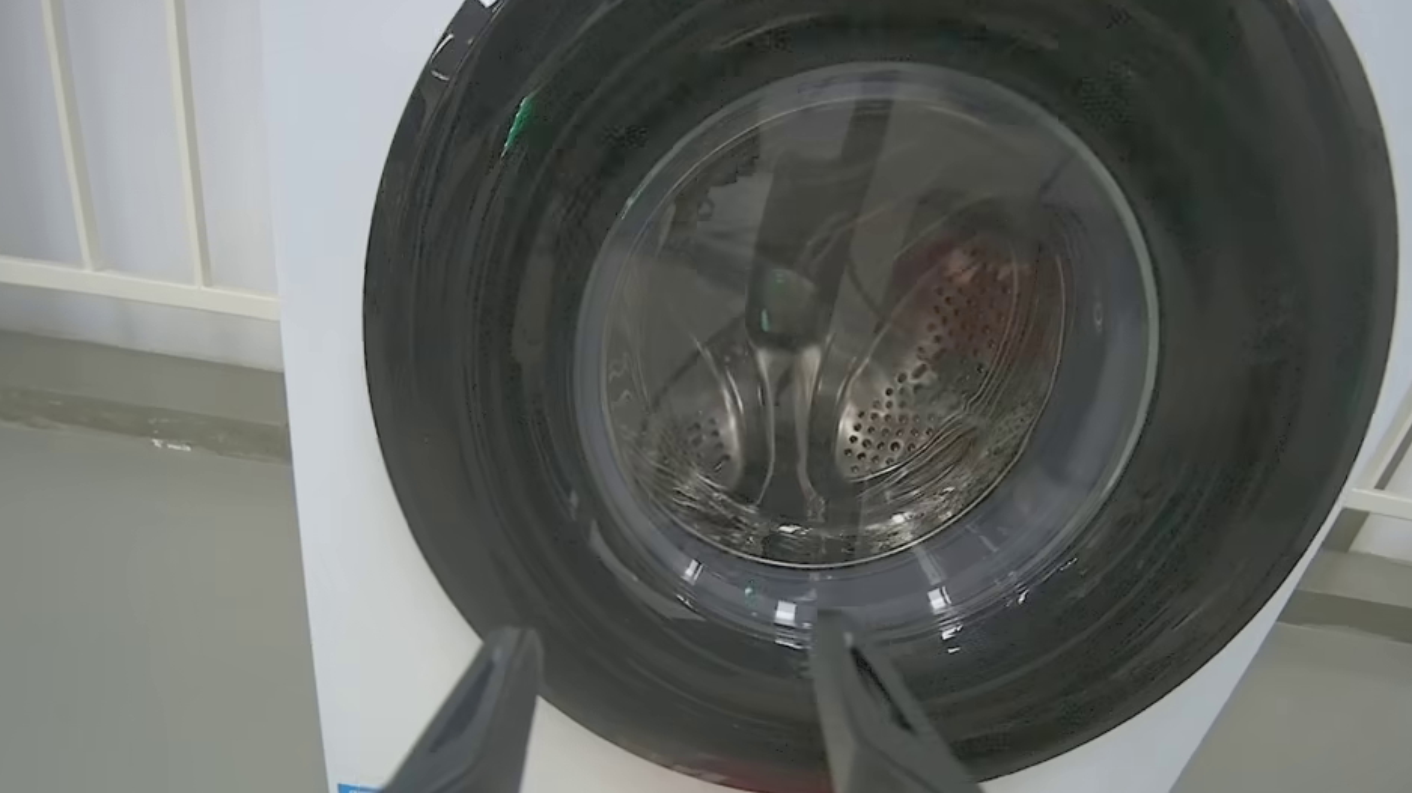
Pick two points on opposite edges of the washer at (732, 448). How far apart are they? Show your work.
Real span ≈ 50.5 cm
Endpoints: (294, 448), (1357, 448)
Span in pixels = 1357 - 294 = 1063 px
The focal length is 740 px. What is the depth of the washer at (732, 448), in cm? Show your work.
Distance = focal length * real span / span in pixels = 740 * 50.5 / 1063 = 35.2 cm
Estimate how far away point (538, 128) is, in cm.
28.5
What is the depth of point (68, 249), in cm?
98.8
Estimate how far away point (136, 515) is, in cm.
93.0
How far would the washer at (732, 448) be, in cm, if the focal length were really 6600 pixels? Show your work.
Distance = focal length * real span / span in pixels = 6600 * 50.5 / 1063 = 313.5 cm
